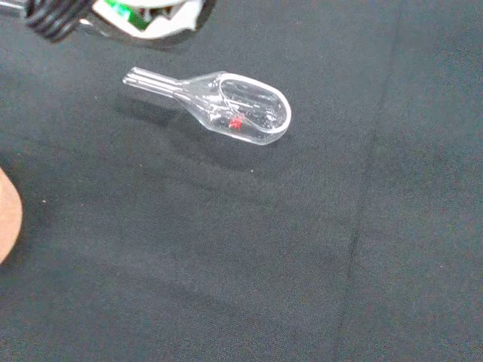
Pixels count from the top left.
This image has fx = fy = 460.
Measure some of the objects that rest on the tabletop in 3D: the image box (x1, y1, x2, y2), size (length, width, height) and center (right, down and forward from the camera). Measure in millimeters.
clear glass scoop: [123, 68, 291, 145]; [107, 31, 22]; [-23, -51, 285] mm

